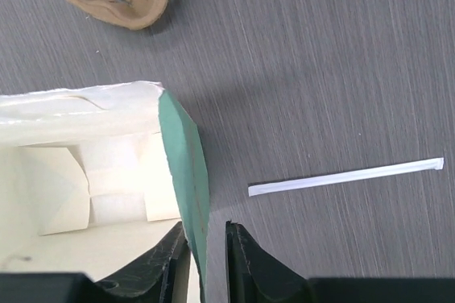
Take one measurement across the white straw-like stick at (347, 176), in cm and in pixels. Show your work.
Real size ≈ 24.1 cm
Edges: (248, 190), (443, 163)
Apparent size = √((443 - 248)² + (190 - 163)²) = 197 px
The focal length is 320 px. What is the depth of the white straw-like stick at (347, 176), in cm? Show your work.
Depth = focal length × real size / apparent size = 320 × 24.1 / 197 = 39.1 cm
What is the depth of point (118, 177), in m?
0.372
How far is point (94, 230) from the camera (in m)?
0.382
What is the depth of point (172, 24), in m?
0.336
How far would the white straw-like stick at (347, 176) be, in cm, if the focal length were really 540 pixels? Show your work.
Depth = focal length × real size / apparent size = 540 × 24.1 / 197 = 66.1 cm
